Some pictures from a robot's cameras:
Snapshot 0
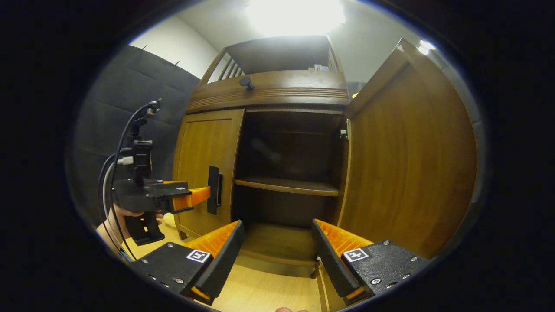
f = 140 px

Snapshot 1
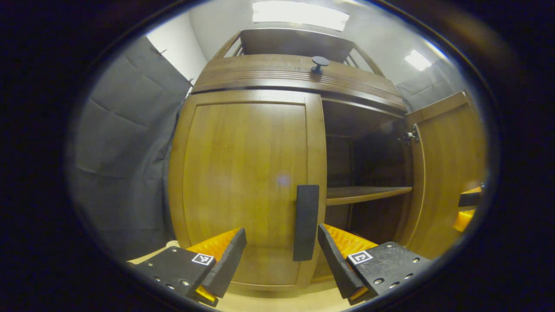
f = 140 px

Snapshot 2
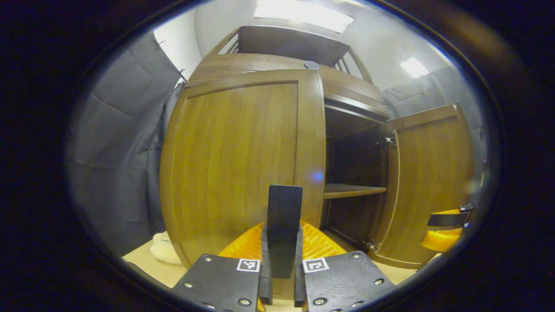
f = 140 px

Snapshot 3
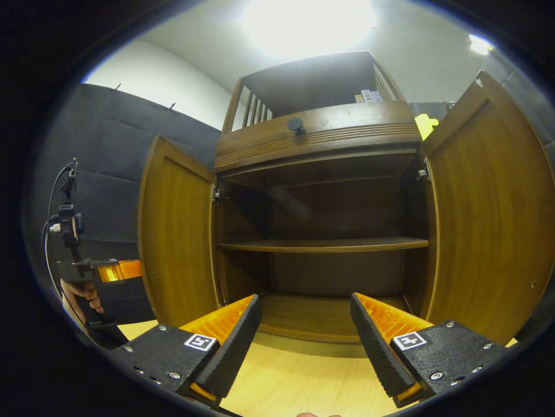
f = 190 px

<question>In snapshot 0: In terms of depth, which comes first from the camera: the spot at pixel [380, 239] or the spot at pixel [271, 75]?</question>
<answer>The spot at pixel [380, 239].</answer>
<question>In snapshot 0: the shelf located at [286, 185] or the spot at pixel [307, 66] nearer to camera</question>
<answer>The shelf located at [286, 185].</answer>
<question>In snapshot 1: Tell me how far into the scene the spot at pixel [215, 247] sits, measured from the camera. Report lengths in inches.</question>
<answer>3.1 inches.</answer>
